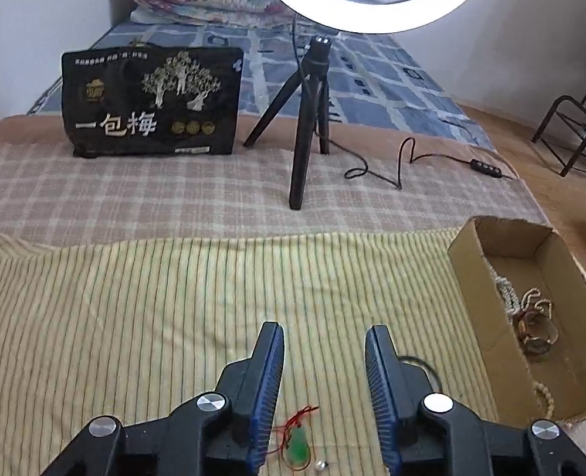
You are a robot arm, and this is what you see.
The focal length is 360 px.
* **point (473, 97) observed depth:** 171.5 cm
* **less depth (point (500, 159) vs point (276, 454)):** point (276, 454)
* **point (558, 275) camera range:** 38.9 cm
* **farther of point (383, 169) and point (219, 468):** point (383, 169)
* **lens-to-point (573, 123) distance:** 145.6 cm
* **measured distance point (558, 275) to point (573, 123):** 171.7 cm
